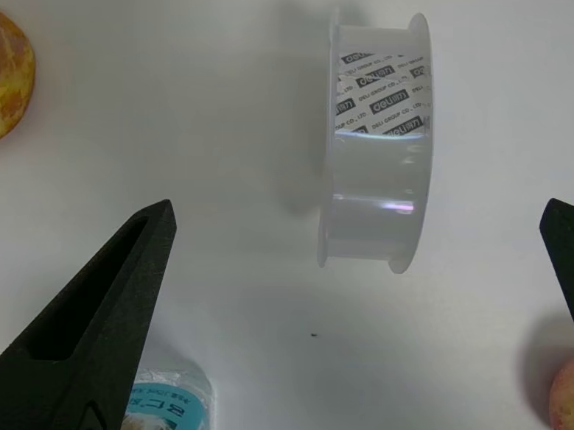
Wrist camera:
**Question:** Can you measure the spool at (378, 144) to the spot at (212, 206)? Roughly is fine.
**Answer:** 13 cm

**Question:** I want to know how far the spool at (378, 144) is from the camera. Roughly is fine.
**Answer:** 16 cm

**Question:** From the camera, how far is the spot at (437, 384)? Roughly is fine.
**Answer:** 26 cm

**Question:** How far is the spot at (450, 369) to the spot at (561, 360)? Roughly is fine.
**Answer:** 6 cm

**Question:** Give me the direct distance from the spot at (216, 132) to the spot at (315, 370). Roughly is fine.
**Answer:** 14 cm

